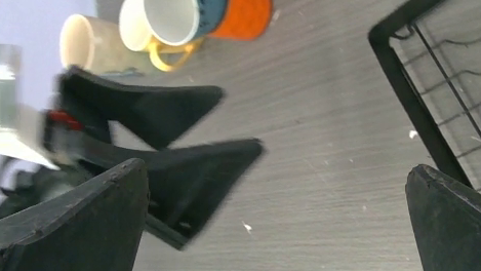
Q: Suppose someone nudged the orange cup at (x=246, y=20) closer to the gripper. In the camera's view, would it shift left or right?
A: Right
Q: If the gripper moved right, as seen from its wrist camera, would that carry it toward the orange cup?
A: No
